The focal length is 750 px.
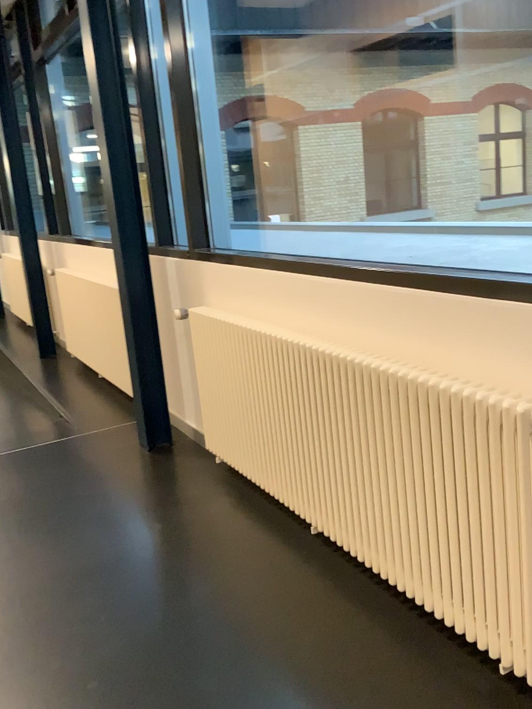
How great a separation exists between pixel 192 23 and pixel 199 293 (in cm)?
134

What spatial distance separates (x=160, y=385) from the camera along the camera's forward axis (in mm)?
4122

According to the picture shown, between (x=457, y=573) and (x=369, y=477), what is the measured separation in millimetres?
440

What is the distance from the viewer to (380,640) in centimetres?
233

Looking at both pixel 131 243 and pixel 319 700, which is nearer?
pixel 319 700

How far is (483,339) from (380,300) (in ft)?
1.56

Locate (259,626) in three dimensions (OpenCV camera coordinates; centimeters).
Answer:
(-2, 88, 246)

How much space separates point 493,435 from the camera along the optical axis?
1898 mm

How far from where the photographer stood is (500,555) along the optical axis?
1.96 m

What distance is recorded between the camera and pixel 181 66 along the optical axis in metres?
3.73

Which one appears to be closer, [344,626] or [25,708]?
[25,708]

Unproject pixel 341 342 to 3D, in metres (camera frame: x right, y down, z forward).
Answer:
(0.26, -0.04, 2.60)

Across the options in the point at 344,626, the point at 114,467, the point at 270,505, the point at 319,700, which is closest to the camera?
the point at 319,700

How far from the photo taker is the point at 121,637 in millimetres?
2470

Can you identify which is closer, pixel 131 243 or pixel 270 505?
pixel 270 505

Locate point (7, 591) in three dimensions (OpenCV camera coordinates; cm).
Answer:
(-97, 89, 283)

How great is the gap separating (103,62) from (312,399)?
225cm

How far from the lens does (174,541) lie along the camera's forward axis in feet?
10.2

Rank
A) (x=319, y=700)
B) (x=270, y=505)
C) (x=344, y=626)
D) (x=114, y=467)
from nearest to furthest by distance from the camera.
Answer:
(x=319, y=700)
(x=344, y=626)
(x=270, y=505)
(x=114, y=467)

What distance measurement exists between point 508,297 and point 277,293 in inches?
49.0

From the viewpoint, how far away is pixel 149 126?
4265mm

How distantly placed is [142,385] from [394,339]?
6.62 ft

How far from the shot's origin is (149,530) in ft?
10.5
